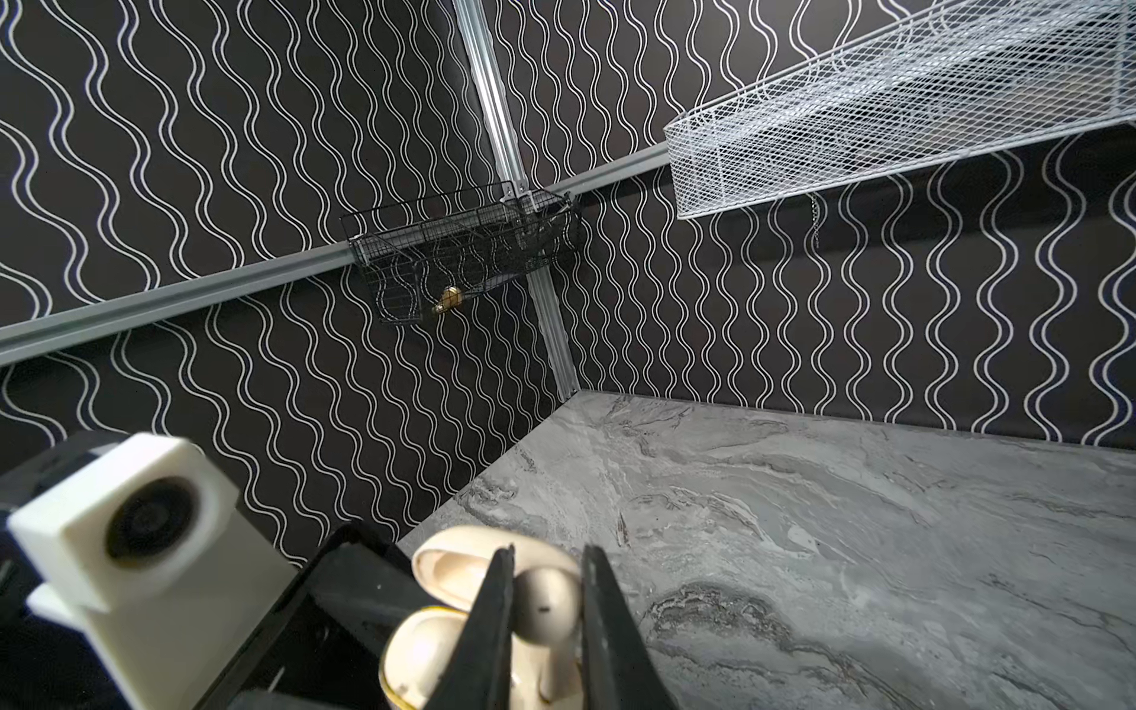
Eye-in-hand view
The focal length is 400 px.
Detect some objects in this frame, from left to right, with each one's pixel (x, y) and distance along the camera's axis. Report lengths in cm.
1. black wire basket: [418, 260], 66.2 cm
2. small gold object: [452, 296], 56.2 cm

